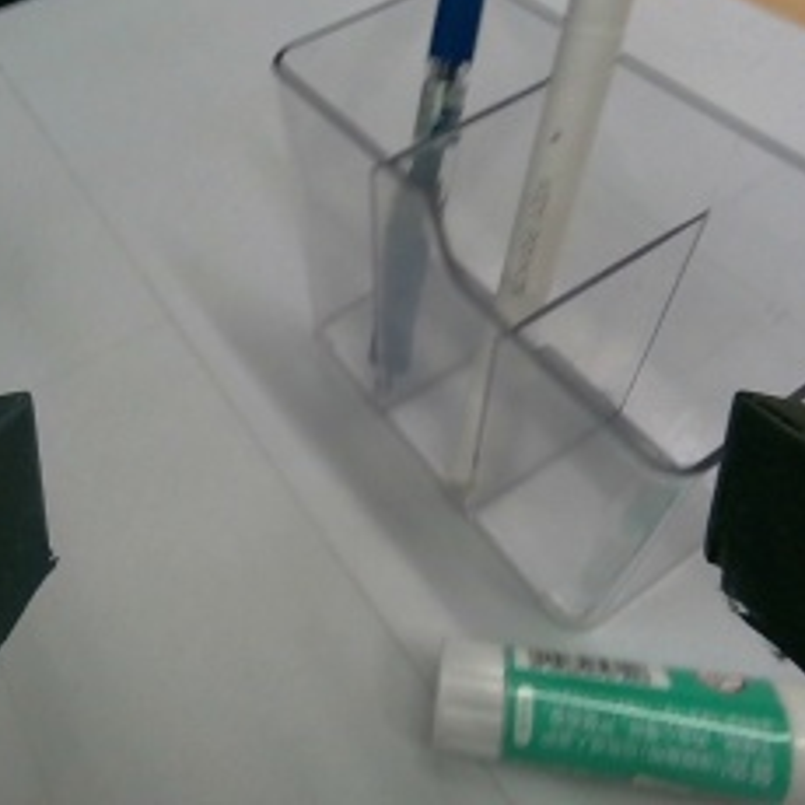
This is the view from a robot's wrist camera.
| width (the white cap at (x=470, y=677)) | 0.014 m. |
